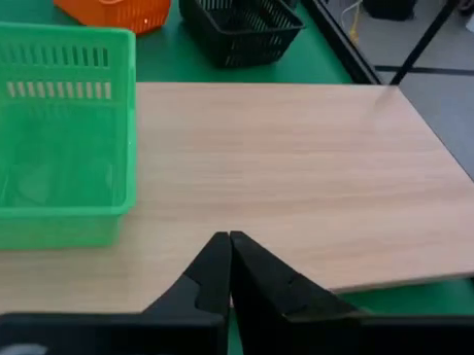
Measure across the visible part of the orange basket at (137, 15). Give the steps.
Actual size ≈ 11.6 cm
Edges: (72, 17), (166, 17)
Size in pixels = 166 − 72 = 94 px
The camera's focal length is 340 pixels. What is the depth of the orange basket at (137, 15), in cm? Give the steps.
Distance from the camera = focal length × actual size ÷ size in pixels = 340 × 11.6 ÷ 94 = 42.0 cm
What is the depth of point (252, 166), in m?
0.254
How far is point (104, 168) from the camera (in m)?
0.236
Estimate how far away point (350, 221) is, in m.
0.235
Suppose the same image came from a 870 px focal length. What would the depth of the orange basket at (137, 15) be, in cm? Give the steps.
Distance from the camera = focal length × actual size ÷ size in pixels = 870 × 11.6 ÷ 94 = 107.4 cm
